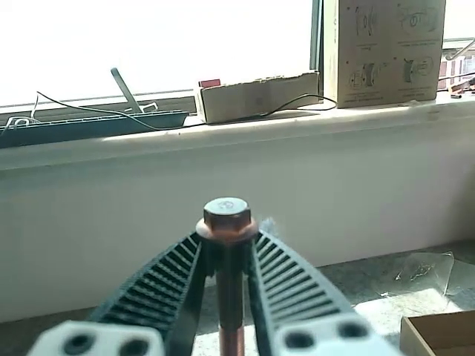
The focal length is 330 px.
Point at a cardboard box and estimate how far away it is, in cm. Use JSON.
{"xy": [383, 44], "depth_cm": 56.1}
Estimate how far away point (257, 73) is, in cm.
85.1
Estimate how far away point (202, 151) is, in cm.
51.4
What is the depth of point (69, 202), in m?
0.499
